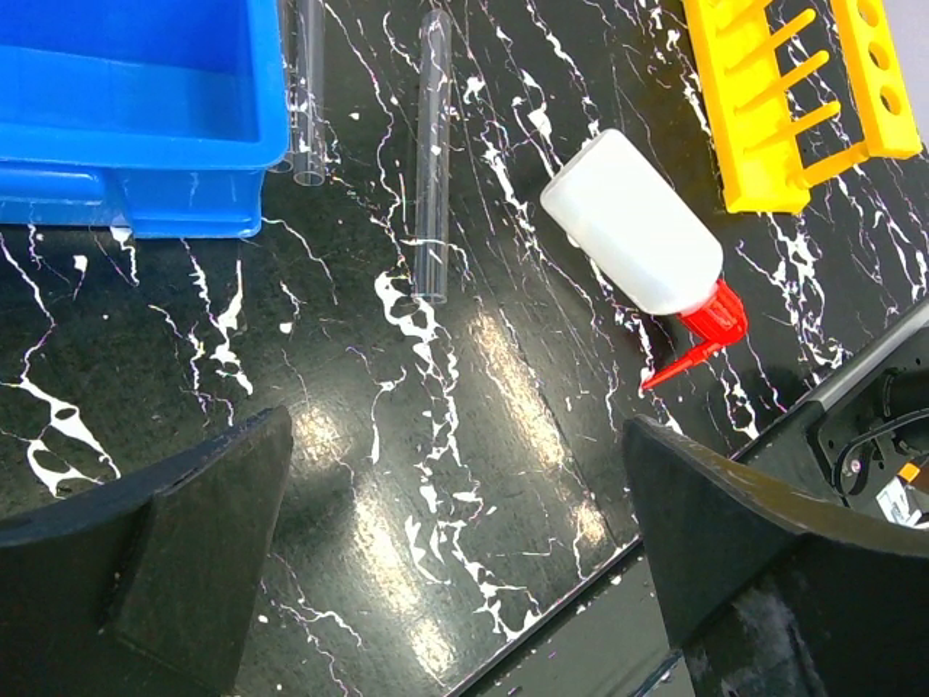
Would you be wrong to say the yellow rack at pixel (765, 177) is in neither the centre nor the right of the picture?
[A] yes [B] no

A

Hit the blue bin at pixel (142, 108) from its left side, as seen in the image: would it move toward the picture's middle?
[A] yes [B] no

A

